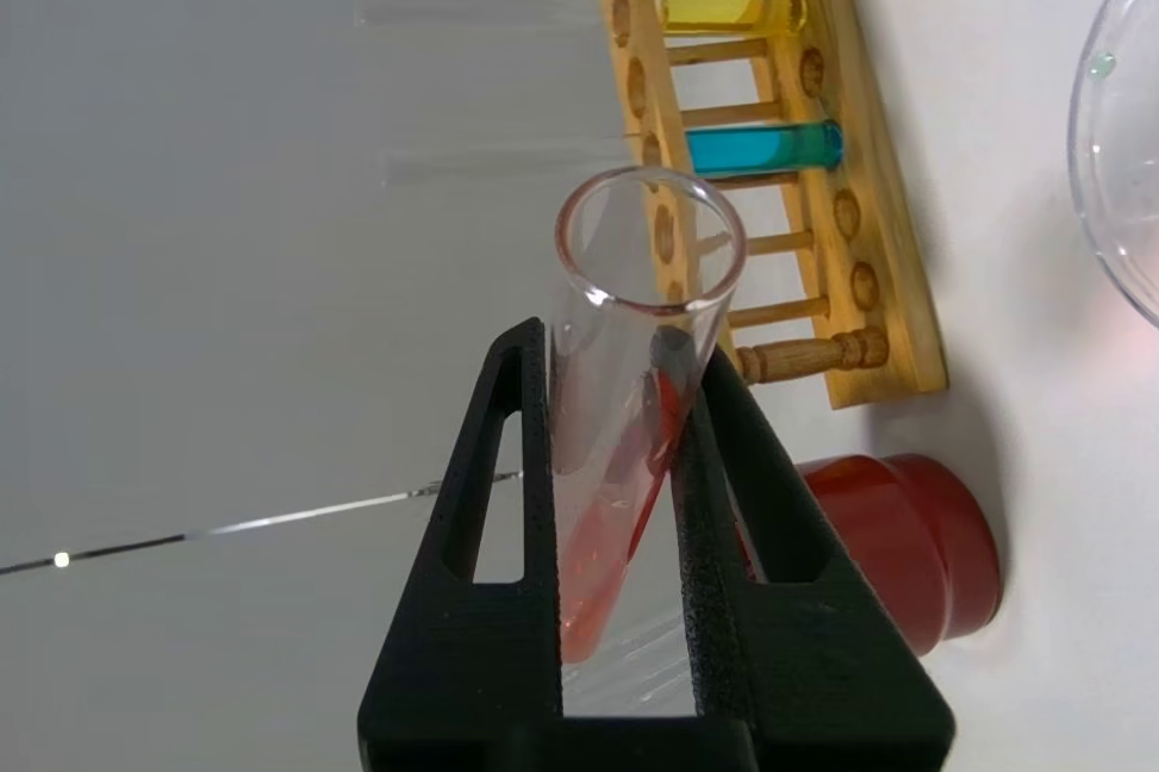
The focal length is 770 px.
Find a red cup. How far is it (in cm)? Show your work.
Position in the image: (902, 508)
Endpoints: (870, 458), (975, 631)
Span in the image = √((975 - 870)² + (631 - 458)²) = 202 px
Real span ≈ 6.9 cm
Distance from the camera = focal length · real span / span in the image = 770 · 6.9 / 202 = 26.3 cm
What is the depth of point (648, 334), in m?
0.093
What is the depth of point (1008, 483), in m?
0.255
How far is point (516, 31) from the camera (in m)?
0.506
